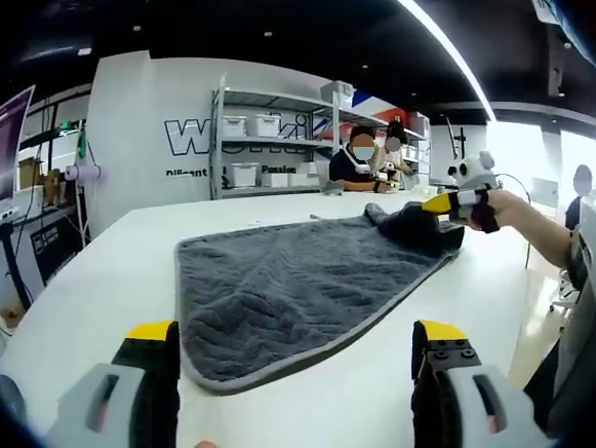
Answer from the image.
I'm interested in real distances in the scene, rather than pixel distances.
**Measure how far point [167, 71] and point [355, 118] are from each other.**
Around 10.6 ft

**Say the depth of point [383, 298].**
Around 0.7 ft

**Which of point [215, 78] and point [163, 69] is at the front, depth-wise?**
Point [163, 69]

**Distance between point [383, 298] and point [215, 78] please**
Around 11.2 ft

